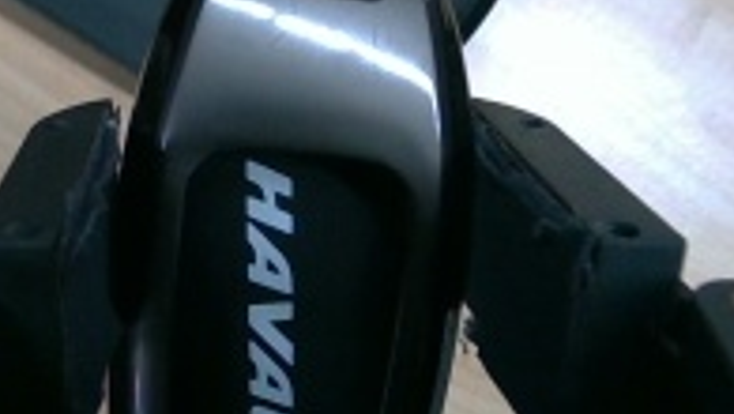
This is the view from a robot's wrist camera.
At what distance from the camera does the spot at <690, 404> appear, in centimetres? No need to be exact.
about 7 cm

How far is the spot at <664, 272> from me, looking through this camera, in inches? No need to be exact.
about 3 in

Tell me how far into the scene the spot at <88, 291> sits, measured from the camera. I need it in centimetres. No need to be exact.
about 7 cm

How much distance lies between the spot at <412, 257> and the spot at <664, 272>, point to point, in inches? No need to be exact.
about 1 in

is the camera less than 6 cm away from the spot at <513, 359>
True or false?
false

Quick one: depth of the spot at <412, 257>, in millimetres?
about 86 mm

